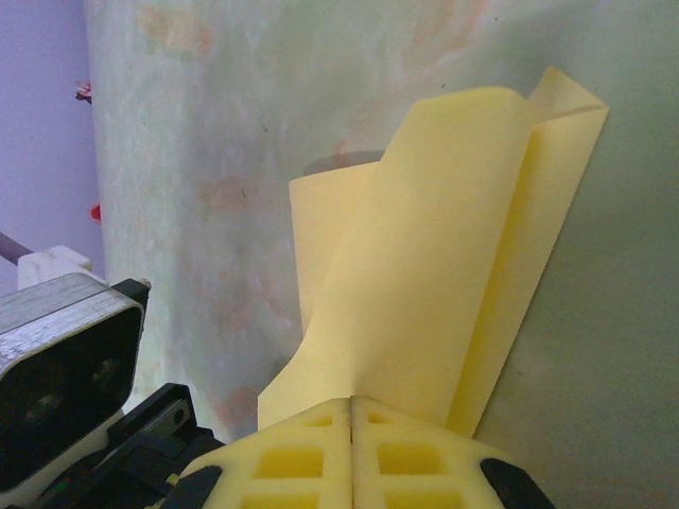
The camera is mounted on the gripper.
How far is the paper at pixel column 399, row 246 laterally from where the fingertips are, in m?
-> 0.011 meters to the right
Which vertical way does the arm shift, in its camera's picture, to aim straight at the paper at pixel column 399, row 246?
A) down
B) up
-> B)
Forward gap along the approach axis between gripper tips and the paper at pixel column 399, row 246, in m?
-> 0.016 meters
